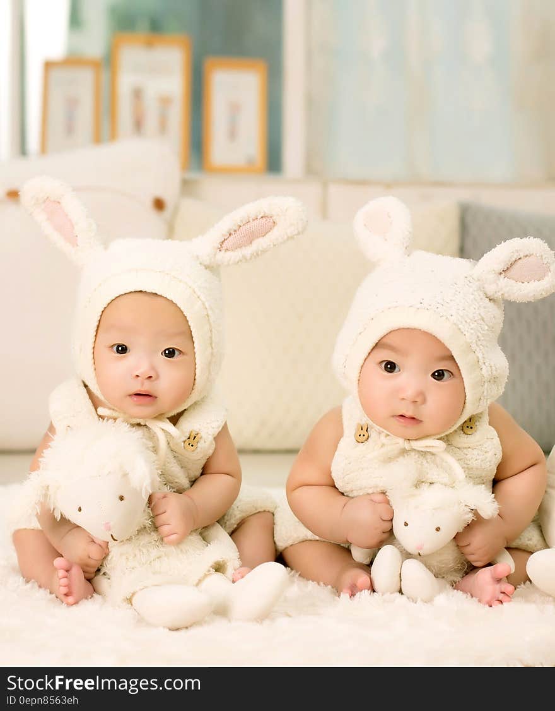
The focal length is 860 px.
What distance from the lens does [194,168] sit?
279cm

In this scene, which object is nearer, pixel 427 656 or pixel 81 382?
pixel 427 656

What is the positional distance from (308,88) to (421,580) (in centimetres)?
201

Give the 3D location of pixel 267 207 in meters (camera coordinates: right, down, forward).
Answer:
(-0.01, -0.20, 1.15)

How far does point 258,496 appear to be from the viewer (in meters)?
1.28

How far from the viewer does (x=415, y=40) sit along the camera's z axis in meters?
2.67

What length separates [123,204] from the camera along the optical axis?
6.20ft

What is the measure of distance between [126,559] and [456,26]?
2.19 meters

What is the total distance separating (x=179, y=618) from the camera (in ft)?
3.03

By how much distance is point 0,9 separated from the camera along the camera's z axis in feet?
9.09

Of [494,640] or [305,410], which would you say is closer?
[494,640]

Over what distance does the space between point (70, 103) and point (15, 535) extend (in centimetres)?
192

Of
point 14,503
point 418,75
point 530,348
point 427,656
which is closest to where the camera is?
point 427,656

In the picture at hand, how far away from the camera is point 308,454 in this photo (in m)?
1.19

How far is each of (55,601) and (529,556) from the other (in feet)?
1.99

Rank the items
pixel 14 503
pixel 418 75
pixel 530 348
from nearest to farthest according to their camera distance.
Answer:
pixel 14 503 → pixel 530 348 → pixel 418 75

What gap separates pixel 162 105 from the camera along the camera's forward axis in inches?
107

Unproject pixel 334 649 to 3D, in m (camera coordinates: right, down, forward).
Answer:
(0.06, 0.30, 0.87)

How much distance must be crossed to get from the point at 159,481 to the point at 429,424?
35 cm

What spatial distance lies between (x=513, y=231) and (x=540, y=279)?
760 mm

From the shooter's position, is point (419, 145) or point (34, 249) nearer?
point (34, 249)

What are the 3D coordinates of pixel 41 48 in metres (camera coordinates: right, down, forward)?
(-0.77, -1.00, 2.80)

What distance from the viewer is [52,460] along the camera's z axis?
3.48 ft
